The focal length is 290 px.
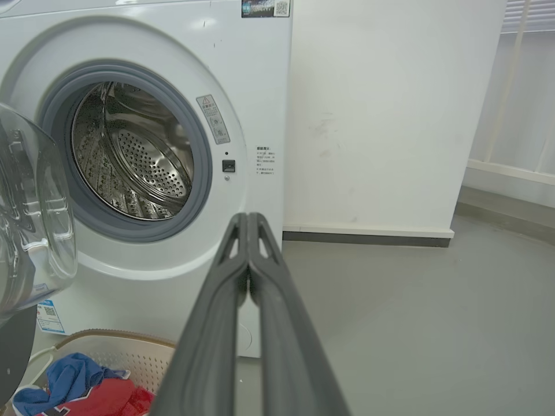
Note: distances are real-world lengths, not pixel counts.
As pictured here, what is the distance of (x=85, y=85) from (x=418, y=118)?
0.979 meters

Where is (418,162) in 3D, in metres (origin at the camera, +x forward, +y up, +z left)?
(1.070, 0.165, -0.495)

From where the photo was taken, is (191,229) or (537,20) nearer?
(191,229)

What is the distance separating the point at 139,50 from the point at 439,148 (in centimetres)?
99.8

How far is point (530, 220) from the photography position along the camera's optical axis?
131.1 cm

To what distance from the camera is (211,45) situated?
0.399 meters

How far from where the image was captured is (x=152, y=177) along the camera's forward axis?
2.904 feet

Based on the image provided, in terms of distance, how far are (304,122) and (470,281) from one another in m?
0.771

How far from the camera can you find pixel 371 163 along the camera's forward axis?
3.524ft

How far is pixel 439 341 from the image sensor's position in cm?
77.8

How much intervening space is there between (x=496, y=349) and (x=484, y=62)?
828mm

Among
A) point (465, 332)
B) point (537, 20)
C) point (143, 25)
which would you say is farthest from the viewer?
point (537, 20)

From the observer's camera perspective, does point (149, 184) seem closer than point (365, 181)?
Yes

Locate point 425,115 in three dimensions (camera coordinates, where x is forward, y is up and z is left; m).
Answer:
(1.005, 0.310, -0.490)

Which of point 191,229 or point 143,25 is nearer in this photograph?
point 143,25

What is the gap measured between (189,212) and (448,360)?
707 mm

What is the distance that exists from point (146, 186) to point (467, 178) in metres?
1.550

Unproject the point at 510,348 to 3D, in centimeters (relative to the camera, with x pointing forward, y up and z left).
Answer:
(76.2, -35.2, -58.0)

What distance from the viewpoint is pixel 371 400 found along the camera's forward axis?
2.045 ft

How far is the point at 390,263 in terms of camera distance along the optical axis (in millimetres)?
1092

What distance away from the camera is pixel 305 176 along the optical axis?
3.632 ft

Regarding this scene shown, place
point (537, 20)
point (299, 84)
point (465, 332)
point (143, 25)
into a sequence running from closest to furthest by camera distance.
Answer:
1. point (143, 25)
2. point (465, 332)
3. point (299, 84)
4. point (537, 20)

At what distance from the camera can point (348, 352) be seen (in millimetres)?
730
